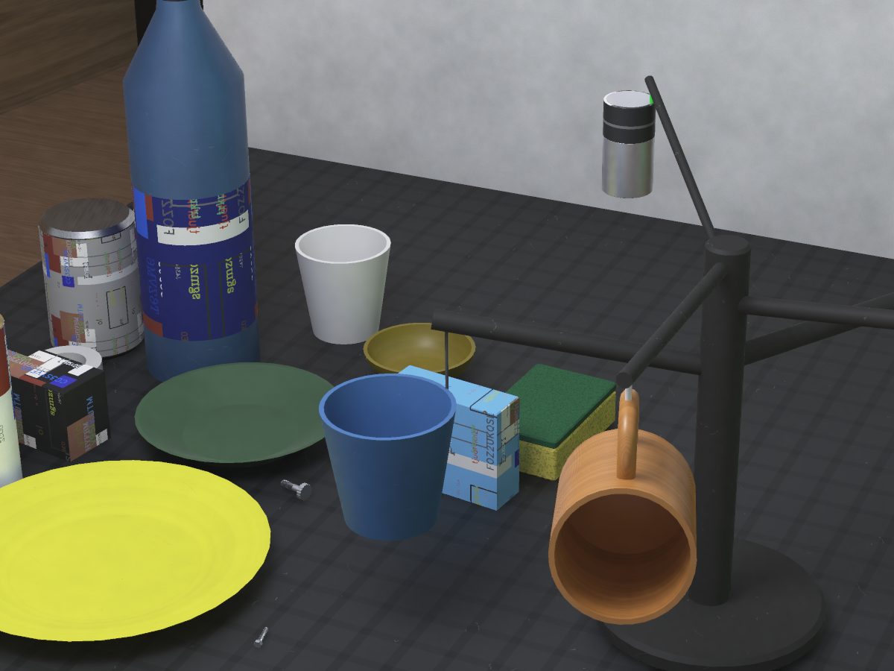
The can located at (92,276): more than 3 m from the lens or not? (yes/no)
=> no
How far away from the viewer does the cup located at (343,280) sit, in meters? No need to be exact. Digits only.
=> 1.6
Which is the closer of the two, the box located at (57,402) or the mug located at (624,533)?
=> mug
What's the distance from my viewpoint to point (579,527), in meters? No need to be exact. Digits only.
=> 1.1
